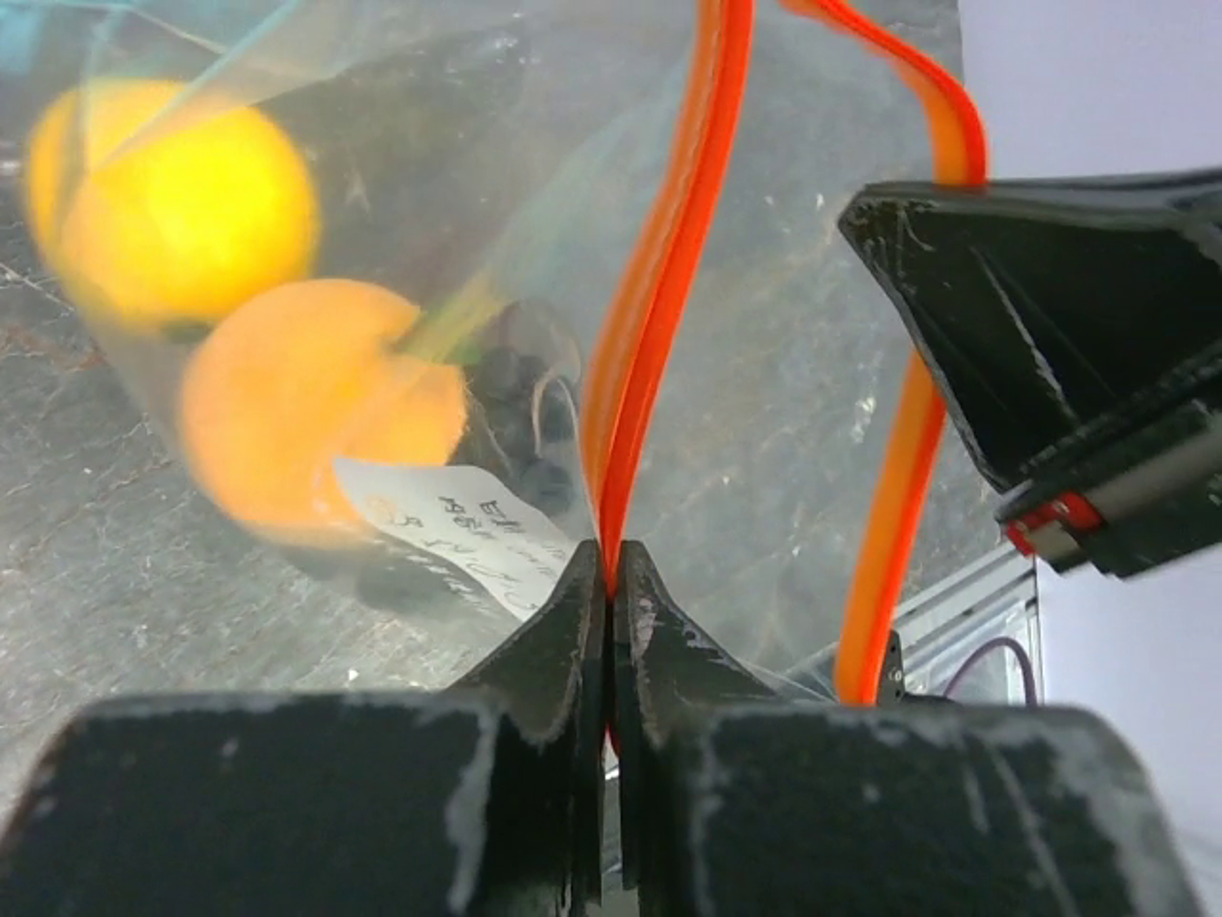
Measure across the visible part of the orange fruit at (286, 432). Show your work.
Physical size ≈ 12.0 cm
Edge pixels: (212, 496), (415, 322)
Apparent size = √((415 - 212)² + (496 - 322)²) = 267 px
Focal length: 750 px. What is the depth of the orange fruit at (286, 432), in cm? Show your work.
Distance = focal length × physical size / apparent size = 750 × 12.0 / 267 = 33.7 cm
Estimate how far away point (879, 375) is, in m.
0.564
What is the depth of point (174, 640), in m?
0.324
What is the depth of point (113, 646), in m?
0.312
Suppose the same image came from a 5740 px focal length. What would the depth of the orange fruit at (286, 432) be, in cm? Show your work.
Distance = focal length × physical size / apparent size = 5740 × 12.0 / 267 = 258.0 cm
